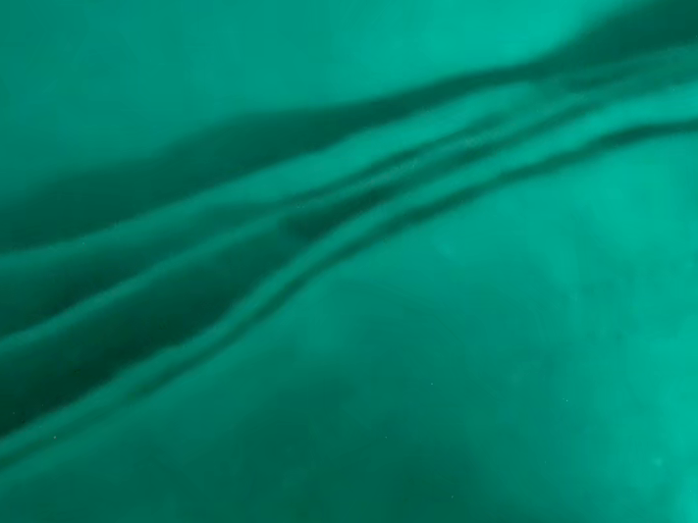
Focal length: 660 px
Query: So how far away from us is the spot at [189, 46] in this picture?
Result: 8.6 cm
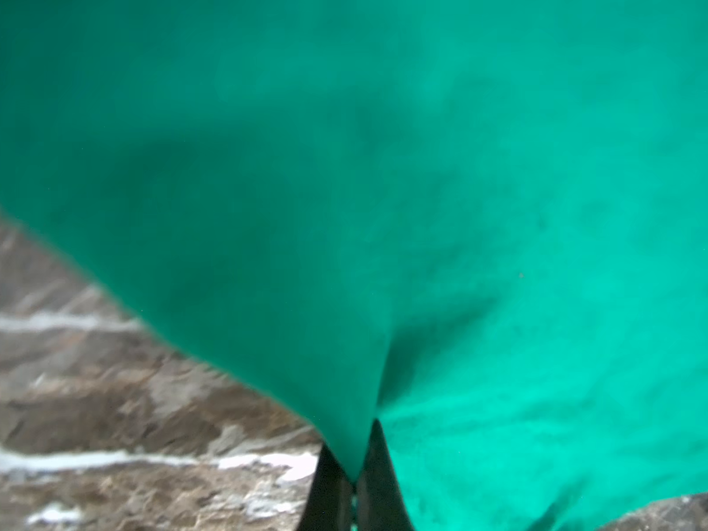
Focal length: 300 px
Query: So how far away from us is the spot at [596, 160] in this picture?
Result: 7.1 cm
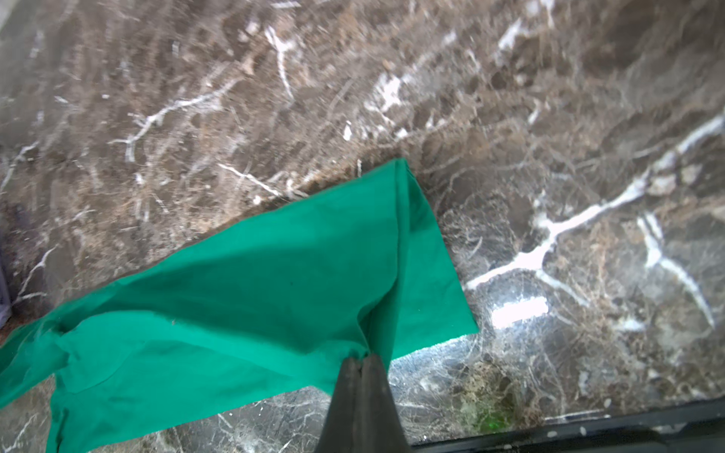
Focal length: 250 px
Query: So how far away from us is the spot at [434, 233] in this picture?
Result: 19.8 cm
